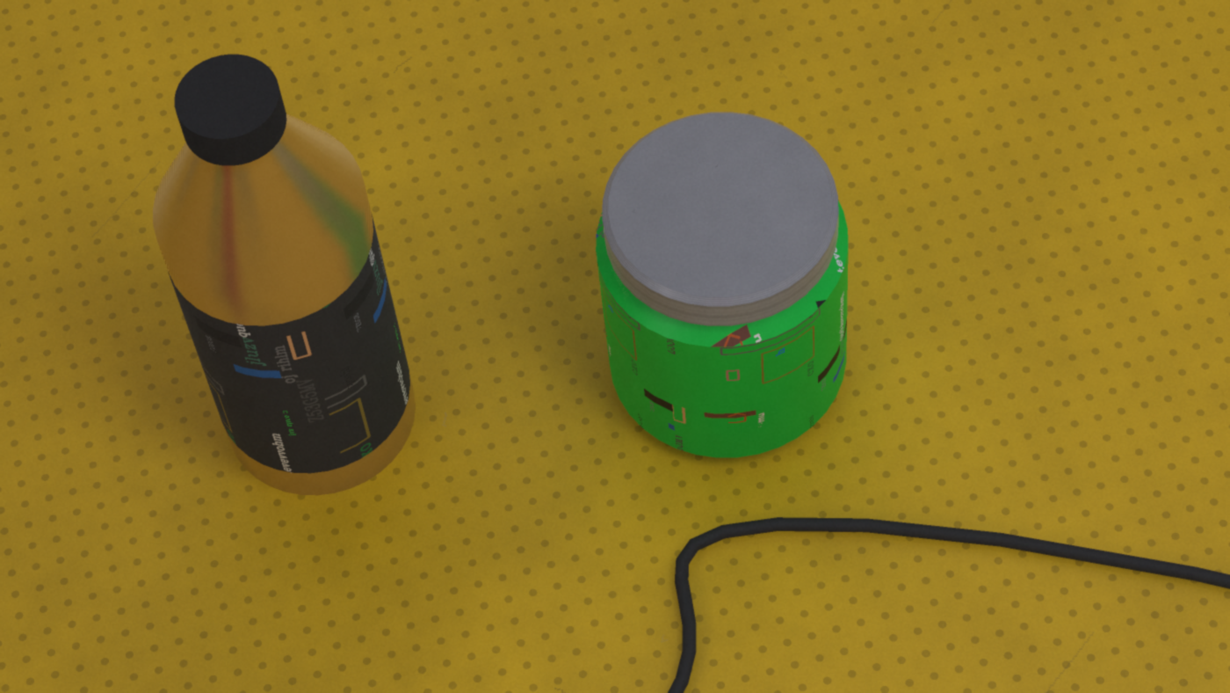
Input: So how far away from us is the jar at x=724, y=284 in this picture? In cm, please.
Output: 83.7cm
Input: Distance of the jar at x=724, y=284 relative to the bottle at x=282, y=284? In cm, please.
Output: 13.3cm
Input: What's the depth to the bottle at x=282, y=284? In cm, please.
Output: 81.2cm
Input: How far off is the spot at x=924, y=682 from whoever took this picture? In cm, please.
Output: 86.7cm
